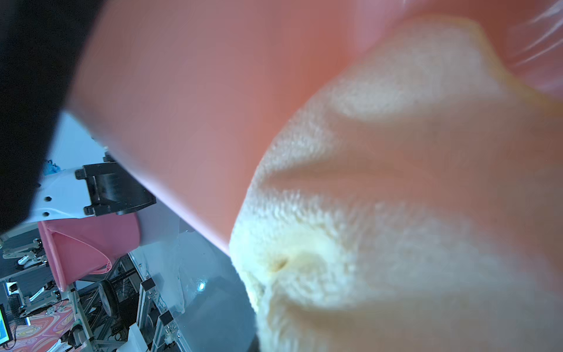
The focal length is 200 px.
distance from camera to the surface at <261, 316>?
0.067 metres
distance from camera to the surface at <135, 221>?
0.577 metres
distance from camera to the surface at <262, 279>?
0.075 metres
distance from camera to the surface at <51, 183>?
0.257 metres
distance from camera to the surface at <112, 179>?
0.275 metres
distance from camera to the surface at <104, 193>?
0.270 metres
